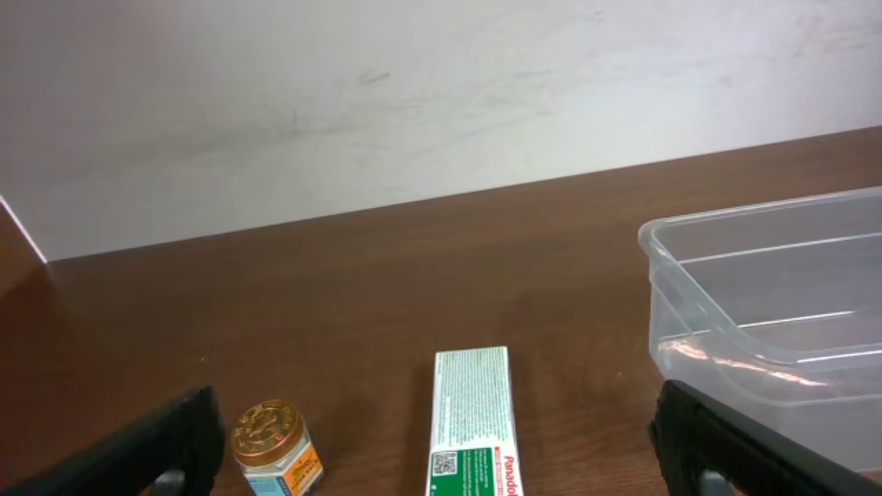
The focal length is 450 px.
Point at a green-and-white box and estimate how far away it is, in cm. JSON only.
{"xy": [473, 447], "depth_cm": 24.8}
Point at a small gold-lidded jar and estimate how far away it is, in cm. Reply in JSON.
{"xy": [270, 441], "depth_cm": 24.1}
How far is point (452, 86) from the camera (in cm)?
56.3
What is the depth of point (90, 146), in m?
0.571
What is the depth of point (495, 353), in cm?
31.2
